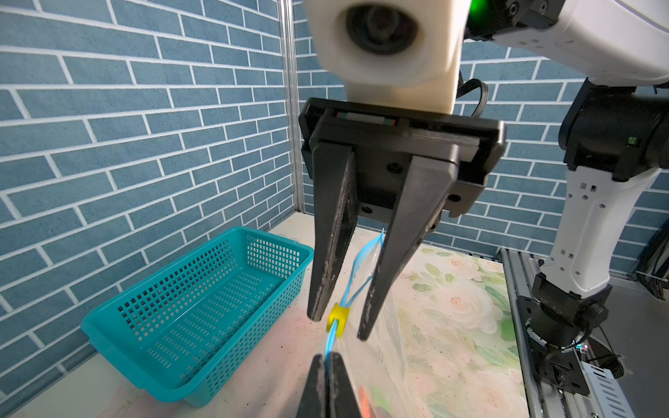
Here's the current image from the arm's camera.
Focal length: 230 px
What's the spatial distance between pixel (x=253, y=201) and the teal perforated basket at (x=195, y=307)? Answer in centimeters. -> 34.6cm
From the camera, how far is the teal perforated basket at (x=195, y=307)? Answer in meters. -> 0.531m
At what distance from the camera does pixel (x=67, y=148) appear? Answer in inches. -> 14.7in
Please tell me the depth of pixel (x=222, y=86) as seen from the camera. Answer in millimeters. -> 588mm
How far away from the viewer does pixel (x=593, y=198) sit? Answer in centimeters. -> 29.8cm
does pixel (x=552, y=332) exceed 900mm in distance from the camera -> No
